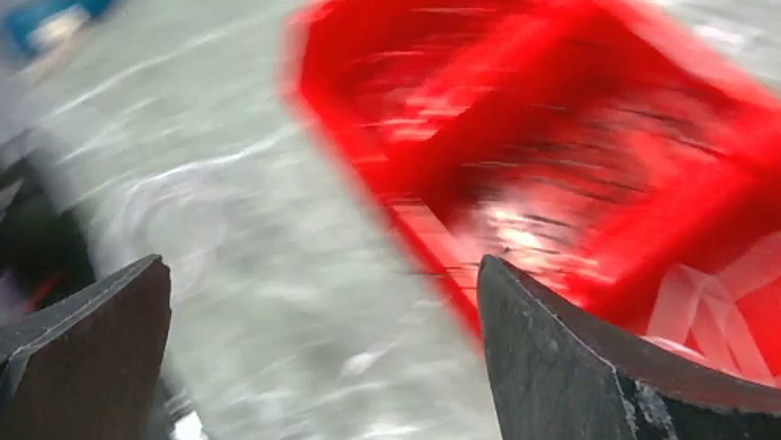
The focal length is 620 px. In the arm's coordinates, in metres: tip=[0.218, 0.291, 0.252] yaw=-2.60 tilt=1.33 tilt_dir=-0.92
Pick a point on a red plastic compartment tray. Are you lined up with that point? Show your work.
Red plastic compartment tray: at (524, 115)
Spot straight below the gripper: (501, 392)
Offset right in the image ≈ 0.034 m
Offset up in the image ≈ 0.157 m
Image right, in the arm's axes = (cos(yaw), sin(yaw)) = (cos(-2.60), sin(-2.60)) = (-0.857, -0.516)
Image up, in the arm's axes = (-sin(yaw), cos(yaw)) = (0.516, -0.857)
Move = offset right × image right + offset up × image up = 0.034 × (-0.857, -0.516) + 0.157 × (0.516, -0.857) = (0.052, -0.152) m
Target = tip + move = (0.218, 0.291) + (0.052, -0.152) = (0.270, 0.139) m
Distance to move = √(0.052² + (-0.152)²) = 0.161 m
Lined up (within 0.02 m)? 0.161 ≥ 0.02, so no
